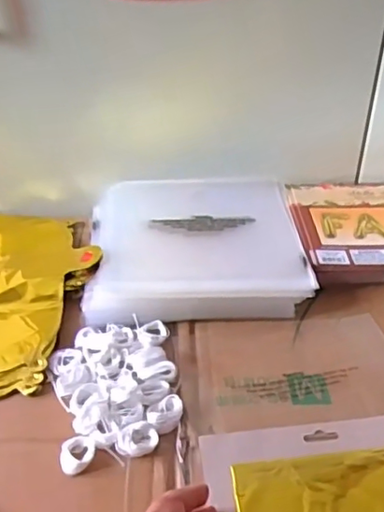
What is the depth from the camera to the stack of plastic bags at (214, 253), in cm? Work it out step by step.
Edge pixels: (82, 297), (318, 284)
Physical size across the view ≈ 25.9 cm
Size in pixels = √((318 − 82)² + (297 − 284)²) = 236 px
Focal length ≈ 590 px
Depth = focal length × physical size ÷ size in pixels = 590 × 25.9 ÷ 236 = 64.8 cm
